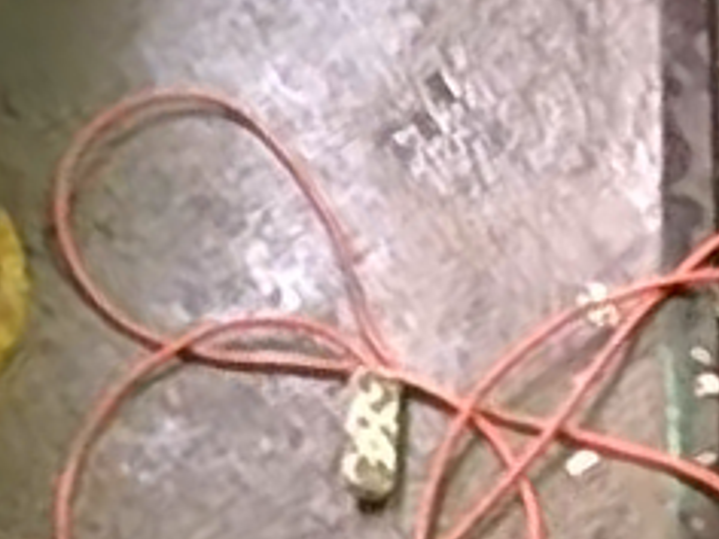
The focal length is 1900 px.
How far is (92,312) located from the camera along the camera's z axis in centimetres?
178.4

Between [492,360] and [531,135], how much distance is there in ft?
0.86

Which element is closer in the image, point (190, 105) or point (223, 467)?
point (223, 467)

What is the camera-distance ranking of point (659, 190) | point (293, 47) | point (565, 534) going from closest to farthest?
point (565, 534)
point (659, 190)
point (293, 47)

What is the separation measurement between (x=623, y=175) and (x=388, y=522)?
1.365 feet

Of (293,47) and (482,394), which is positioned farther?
(293,47)

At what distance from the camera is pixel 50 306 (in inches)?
70.66

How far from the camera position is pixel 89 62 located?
77.64 inches

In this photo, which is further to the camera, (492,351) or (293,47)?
(293,47)

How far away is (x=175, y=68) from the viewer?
6.389 ft

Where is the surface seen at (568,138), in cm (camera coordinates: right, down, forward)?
(19.9, -12.5, 181.3)

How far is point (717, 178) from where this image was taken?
5.811ft

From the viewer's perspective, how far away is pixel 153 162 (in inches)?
73.64

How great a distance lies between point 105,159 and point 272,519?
43.5cm

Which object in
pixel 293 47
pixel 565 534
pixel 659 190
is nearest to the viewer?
pixel 565 534

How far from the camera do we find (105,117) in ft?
6.17

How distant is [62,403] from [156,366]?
0.09 meters

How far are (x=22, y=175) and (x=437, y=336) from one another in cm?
45.1

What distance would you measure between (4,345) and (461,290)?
16.78 inches

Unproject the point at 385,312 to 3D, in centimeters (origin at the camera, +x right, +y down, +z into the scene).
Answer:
(2.4, 3.9, 172.6)

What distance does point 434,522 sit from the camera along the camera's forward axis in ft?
5.20

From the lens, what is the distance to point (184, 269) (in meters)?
1.79

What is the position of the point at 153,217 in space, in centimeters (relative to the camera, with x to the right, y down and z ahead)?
(-19.6, -4.9, 183.7)
